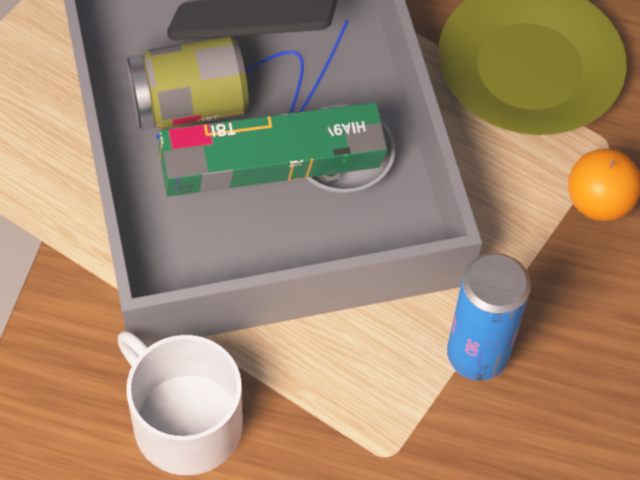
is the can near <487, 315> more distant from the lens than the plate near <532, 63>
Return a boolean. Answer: False
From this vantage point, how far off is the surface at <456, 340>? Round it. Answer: 4ft
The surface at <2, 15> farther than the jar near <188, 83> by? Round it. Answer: 3ft
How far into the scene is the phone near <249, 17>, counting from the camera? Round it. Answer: 5ft
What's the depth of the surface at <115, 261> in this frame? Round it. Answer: 4ft
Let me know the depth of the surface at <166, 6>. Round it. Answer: 5ft
